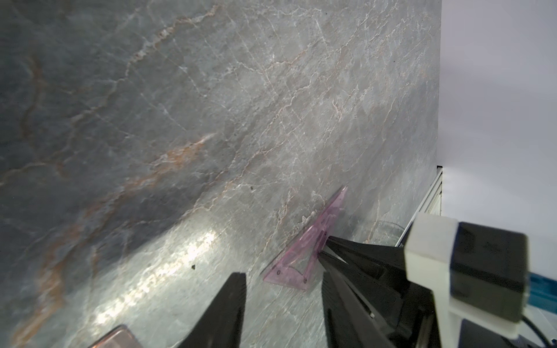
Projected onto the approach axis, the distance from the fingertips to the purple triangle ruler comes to 57mm.
